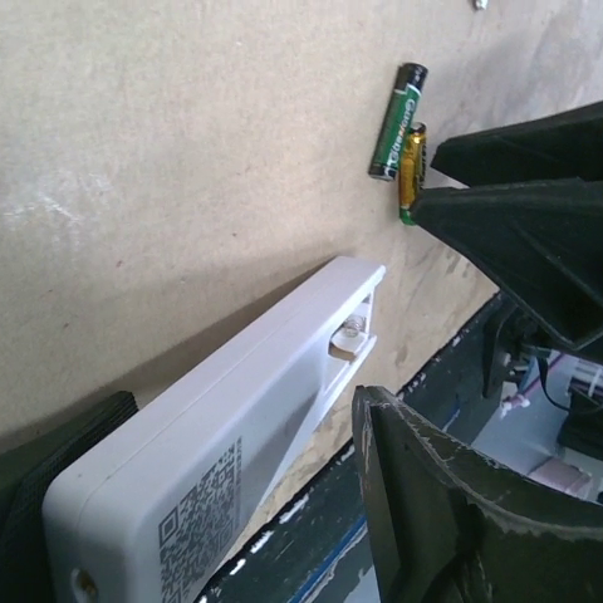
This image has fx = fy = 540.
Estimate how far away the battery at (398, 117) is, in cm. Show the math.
Physical size ≈ 4.3 cm
Edge pixels: (380, 179), (414, 65)
Apparent size = √((414 - 380)² + (179 - 65)²) = 119 px
Depth = focal length · physical size / apparent size = 540 · 4.3 / 119 = 19.5 cm
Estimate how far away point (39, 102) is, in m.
0.108
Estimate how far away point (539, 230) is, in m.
0.189
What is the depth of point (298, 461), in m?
0.237
